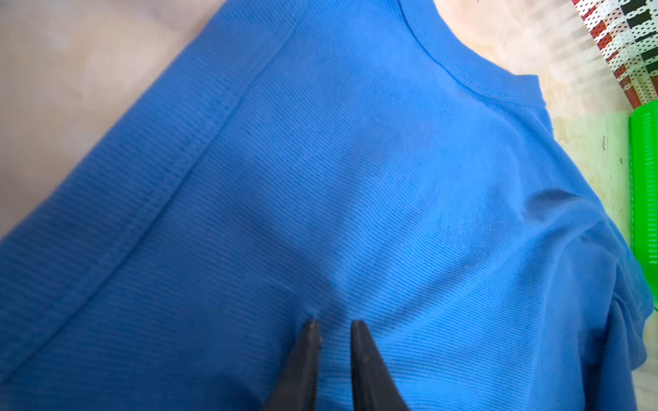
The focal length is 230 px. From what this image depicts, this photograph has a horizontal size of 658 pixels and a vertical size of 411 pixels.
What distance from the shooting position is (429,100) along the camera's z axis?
0.453ft

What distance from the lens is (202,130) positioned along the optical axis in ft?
0.273

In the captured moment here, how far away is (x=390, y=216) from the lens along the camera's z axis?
11.5 cm

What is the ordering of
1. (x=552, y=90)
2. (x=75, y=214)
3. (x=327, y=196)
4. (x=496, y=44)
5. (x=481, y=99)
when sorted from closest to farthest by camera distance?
1. (x=75, y=214)
2. (x=327, y=196)
3. (x=481, y=99)
4. (x=496, y=44)
5. (x=552, y=90)

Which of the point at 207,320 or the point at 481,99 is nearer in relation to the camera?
the point at 207,320

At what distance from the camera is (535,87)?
203 mm

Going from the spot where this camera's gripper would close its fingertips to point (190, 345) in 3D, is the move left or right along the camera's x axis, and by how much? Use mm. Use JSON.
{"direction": "left", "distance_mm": 47}

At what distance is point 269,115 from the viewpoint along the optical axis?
0.095m

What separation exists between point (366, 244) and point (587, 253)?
26.9cm

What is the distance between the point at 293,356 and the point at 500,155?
0.181 m

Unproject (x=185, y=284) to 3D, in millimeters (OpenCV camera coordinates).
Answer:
(-50, 26, 78)

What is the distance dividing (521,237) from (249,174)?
176 mm

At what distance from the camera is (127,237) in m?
0.072

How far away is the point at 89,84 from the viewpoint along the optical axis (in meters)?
0.073

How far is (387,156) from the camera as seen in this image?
118mm

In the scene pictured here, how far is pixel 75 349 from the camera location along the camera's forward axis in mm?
65

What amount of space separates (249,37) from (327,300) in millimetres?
107

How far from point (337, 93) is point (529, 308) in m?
0.178

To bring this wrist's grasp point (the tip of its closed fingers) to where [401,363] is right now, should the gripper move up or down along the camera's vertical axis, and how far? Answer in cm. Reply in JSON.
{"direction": "down", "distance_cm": 2.3}

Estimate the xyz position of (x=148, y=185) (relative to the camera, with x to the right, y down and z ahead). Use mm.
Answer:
(-60, -5, 75)

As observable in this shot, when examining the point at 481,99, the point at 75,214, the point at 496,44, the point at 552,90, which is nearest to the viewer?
the point at 75,214

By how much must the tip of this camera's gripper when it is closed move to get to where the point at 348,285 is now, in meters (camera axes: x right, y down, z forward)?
(0.008, -0.017, 0.009)

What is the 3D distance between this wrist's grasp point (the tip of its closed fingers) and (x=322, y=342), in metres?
0.005

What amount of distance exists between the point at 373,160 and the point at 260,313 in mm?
80

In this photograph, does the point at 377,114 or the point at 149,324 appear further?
the point at 377,114

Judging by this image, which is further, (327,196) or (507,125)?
(507,125)

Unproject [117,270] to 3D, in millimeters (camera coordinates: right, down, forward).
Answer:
(-66, 19, 71)
